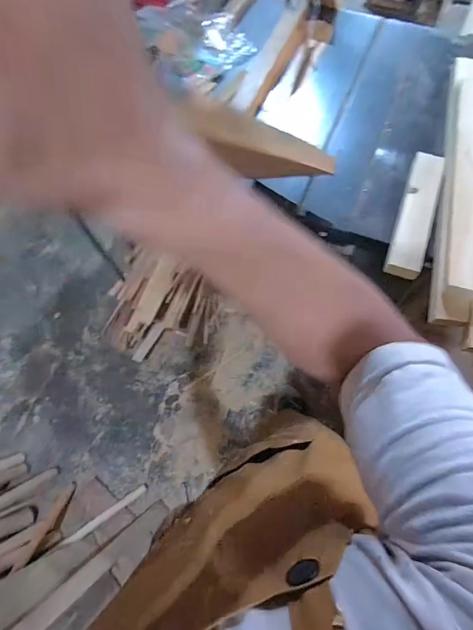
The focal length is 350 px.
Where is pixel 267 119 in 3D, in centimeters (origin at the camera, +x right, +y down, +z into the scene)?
(8.1, -47.5, 90.0)

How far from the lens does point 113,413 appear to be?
1505 millimetres

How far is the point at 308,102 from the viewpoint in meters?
0.929

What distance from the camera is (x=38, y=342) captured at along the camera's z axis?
1670 mm

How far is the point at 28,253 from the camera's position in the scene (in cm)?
179.3

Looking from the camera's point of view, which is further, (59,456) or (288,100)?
(59,456)

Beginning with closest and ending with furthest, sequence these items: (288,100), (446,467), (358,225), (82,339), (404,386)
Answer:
1. (446,467)
2. (404,386)
3. (358,225)
4. (288,100)
5. (82,339)

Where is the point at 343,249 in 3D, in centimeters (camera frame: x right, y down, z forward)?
(27.8, -16.6, 90.9)

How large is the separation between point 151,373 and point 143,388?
0.224ft

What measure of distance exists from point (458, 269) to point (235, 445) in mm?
1089

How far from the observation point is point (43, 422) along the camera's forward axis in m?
1.520

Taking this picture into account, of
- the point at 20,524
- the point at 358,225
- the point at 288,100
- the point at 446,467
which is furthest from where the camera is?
the point at 20,524

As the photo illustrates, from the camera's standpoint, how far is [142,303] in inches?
58.45

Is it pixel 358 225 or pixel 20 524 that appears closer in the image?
pixel 358 225

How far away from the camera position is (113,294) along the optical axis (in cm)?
164.2

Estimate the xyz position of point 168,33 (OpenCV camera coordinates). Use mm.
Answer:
(-169, -718, 980)

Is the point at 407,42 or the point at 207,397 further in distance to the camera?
the point at 207,397

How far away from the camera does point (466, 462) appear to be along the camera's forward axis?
0.563ft

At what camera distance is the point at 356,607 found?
0.152m

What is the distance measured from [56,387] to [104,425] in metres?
0.285

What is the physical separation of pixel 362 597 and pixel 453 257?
0.646 m

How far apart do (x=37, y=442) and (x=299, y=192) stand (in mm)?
1400

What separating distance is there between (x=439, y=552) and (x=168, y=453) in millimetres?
1405
